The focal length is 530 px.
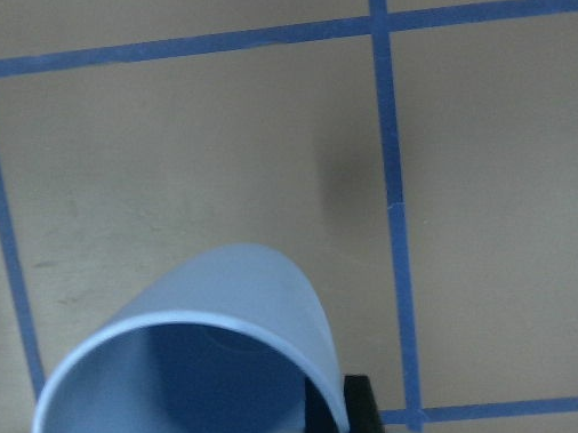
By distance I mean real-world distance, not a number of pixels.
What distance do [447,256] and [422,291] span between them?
0.086 feet

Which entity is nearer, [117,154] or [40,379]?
[117,154]

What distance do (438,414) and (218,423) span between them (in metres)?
0.18

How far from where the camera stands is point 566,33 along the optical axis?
0.950 feet

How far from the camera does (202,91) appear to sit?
0.31m

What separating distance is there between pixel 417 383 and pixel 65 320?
0.23m

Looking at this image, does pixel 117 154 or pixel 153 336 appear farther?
pixel 117 154

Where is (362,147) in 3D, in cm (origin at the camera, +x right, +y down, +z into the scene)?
(4.3, -4.0, 30.7)

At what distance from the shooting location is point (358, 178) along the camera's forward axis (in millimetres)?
310

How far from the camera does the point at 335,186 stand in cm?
31.1

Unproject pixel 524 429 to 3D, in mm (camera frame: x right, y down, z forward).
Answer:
(149, 134, 333)

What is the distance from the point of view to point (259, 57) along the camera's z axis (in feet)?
0.99

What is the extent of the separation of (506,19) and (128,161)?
0.752ft

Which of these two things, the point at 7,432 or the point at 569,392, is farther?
the point at 7,432

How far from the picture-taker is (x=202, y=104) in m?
0.31

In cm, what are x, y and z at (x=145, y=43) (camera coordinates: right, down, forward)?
(-8.2, -9.8, 30.4)

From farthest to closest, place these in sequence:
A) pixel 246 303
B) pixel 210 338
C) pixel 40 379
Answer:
pixel 40 379
pixel 210 338
pixel 246 303

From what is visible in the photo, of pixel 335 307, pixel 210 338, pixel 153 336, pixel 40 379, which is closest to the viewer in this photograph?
pixel 153 336

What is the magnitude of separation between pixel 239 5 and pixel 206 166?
0.09 m

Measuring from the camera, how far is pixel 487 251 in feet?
1.03

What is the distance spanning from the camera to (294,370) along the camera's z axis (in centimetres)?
22.0

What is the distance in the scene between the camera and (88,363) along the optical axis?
0.525ft

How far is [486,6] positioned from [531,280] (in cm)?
16.0
